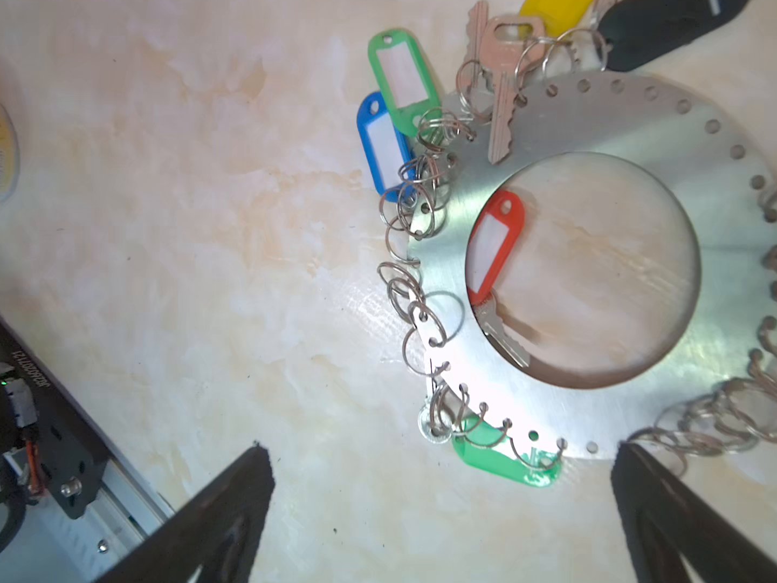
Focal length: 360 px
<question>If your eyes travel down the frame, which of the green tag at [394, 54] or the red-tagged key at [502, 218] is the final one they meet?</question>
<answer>the red-tagged key</answer>
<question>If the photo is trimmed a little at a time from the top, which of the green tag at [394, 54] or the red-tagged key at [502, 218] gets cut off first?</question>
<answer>the green tag</answer>
